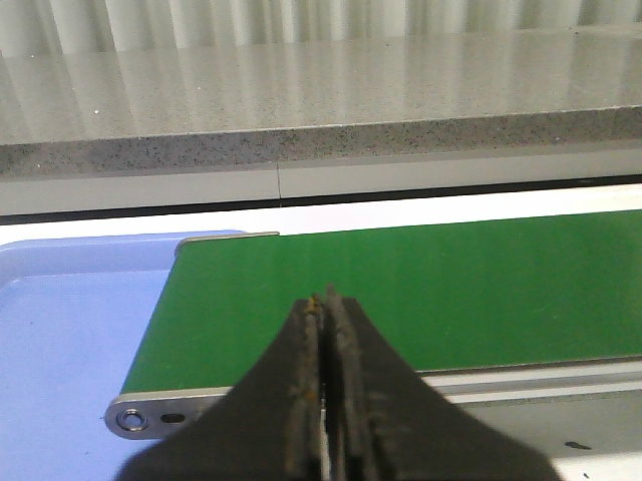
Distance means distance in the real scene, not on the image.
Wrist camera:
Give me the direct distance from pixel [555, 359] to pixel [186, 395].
about 7.3 inches
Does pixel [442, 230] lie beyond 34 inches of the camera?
no
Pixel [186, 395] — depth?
about 9.5 inches
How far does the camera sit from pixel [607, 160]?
about 22.2 inches
